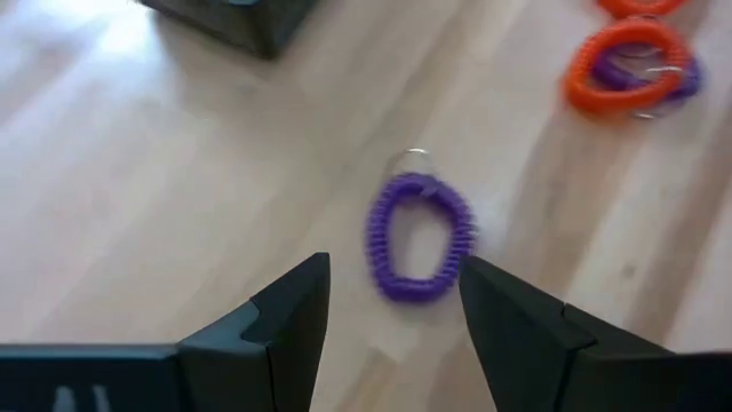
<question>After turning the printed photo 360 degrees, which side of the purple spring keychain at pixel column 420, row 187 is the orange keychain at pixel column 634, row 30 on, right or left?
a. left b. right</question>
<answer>b. right</answer>
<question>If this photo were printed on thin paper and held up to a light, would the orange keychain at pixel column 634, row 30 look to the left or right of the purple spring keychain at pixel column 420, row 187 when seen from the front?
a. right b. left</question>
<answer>a. right</answer>
